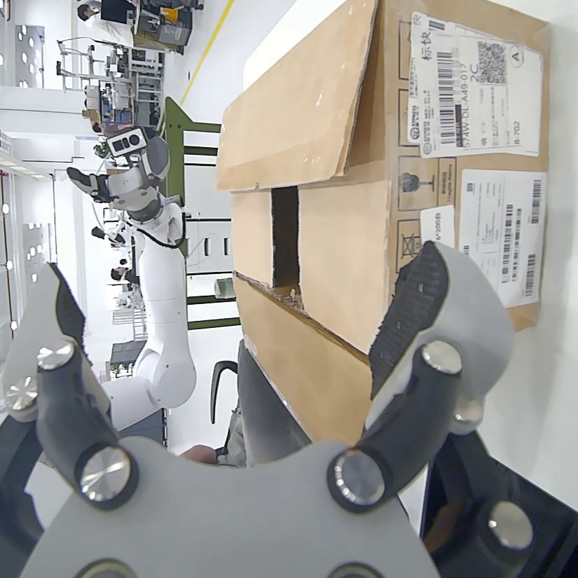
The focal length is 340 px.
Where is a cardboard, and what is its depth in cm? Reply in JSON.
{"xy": [321, 124], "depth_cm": 23.1}
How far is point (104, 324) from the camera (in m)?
6.644
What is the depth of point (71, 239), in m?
6.684
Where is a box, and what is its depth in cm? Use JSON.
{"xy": [327, 175], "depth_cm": 21.6}
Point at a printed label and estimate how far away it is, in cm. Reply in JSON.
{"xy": [501, 206], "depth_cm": 22.9}
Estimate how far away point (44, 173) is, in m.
6.882
